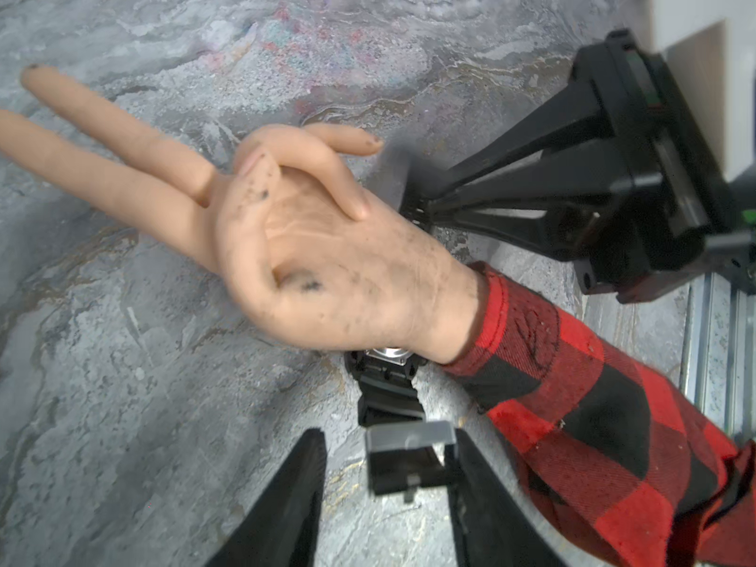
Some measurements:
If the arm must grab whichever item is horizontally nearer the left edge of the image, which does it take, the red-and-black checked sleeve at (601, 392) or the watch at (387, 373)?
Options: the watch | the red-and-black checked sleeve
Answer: the watch
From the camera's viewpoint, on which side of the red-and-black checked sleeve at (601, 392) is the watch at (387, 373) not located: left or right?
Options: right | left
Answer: right
